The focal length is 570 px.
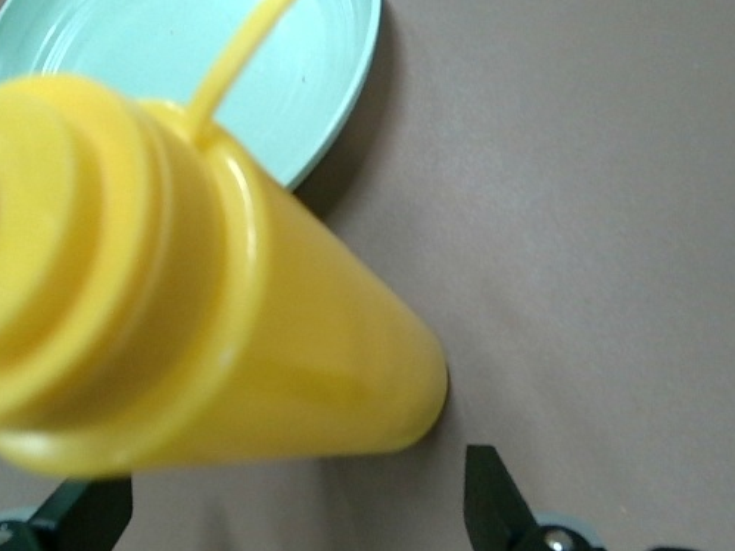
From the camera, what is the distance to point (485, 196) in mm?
200

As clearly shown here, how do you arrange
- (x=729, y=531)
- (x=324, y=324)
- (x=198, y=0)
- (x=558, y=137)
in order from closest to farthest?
(x=324, y=324) < (x=729, y=531) < (x=558, y=137) < (x=198, y=0)

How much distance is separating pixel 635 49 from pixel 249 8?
15.9 centimetres

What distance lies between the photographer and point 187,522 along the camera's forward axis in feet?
0.65

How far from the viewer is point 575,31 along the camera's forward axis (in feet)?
0.68

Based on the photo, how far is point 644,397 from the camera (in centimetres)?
17.1

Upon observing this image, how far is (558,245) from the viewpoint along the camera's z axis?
0.19 meters

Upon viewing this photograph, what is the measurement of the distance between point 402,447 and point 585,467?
53 millimetres

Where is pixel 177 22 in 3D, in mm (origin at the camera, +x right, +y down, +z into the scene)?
(-89, -118, 257)

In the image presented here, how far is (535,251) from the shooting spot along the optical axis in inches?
7.50

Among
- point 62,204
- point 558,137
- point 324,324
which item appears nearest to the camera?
point 62,204

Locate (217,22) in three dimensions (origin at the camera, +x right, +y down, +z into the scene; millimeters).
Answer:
(-68, -115, 250)

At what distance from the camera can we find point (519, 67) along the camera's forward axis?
0.689 ft

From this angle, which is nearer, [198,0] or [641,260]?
[641,260]

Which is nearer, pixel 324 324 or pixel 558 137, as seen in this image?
pixel 324 324

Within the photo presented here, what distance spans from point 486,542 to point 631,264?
9.8cm

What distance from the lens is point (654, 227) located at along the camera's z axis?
0.599 ft

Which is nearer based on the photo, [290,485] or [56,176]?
[56,176]

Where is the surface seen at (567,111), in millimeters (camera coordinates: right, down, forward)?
(70, -58, 200)

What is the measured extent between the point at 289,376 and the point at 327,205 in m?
0.15

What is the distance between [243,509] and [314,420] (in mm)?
125

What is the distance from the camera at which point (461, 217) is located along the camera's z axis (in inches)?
7.88

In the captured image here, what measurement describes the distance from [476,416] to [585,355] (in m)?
0.04
